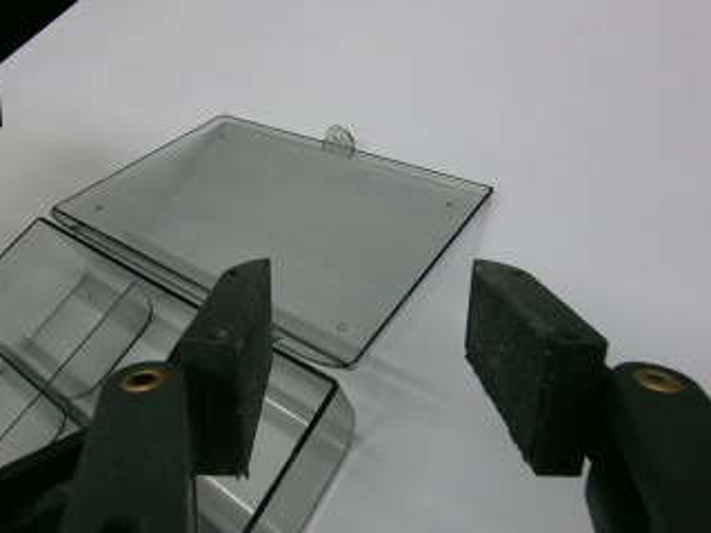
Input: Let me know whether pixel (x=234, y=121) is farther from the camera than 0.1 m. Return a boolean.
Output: true
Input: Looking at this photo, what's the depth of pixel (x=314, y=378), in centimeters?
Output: Its depth is about 15.7 cm.
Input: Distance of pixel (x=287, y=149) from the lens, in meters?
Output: It's 0.284 m away.
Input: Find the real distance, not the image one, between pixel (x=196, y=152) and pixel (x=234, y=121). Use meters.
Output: Looks like 0.032 m.
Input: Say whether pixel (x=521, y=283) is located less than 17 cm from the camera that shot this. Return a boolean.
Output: true
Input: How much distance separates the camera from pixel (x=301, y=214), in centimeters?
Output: I'd say 25.5 cm.
